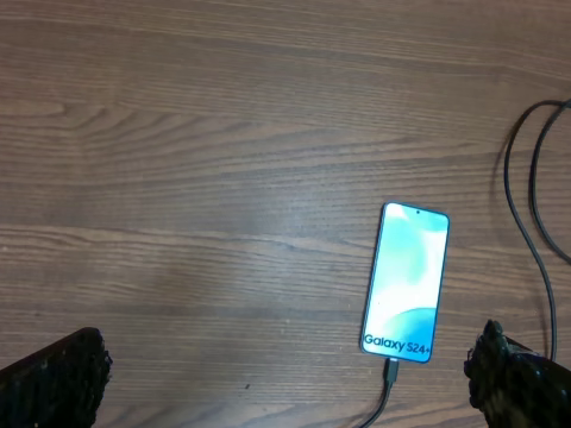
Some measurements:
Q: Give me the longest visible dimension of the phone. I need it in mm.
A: about 157 millimetres
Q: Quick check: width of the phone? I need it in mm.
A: about 76 millimetres
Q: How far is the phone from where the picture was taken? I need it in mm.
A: about 409 millimetres
